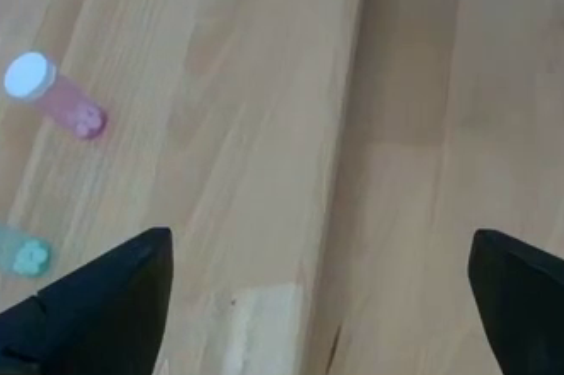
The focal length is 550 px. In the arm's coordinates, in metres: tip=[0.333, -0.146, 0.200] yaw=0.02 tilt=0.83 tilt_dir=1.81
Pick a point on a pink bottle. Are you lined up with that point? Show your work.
Pink bottle: at (34, 84)
Where the gripper would land if lowered straight down: (379, 372)
Error right in the picture ≈ -0.161 m
Error up in the picture ≈ 0.137 m
Picture right, in the arm's axes = (cos(yaw), sin(yaw)) = (cos(0.02), sin(0.02)) = (1.000, 0.020)
Picture up, in the arm's axes = (-sin(yaw), cos(yaw)) = (-0.020, 1.000)
Move = error right * picture right + error up * picture up = -0.161 * (1.000, 0.020) + 0.137 * (-0.020, 1.000) = (-0.164, 0.134) m
New position = tip + move = (0.333, -0.146) + (-0.164, 0.134) = (0.169, -0.012) m
Length of the move = sqrt((-0.164)^2 + 0.134^2) = 0.212 m
Lined up (within 0.02 m)? 0.212 >= 0.02, so no
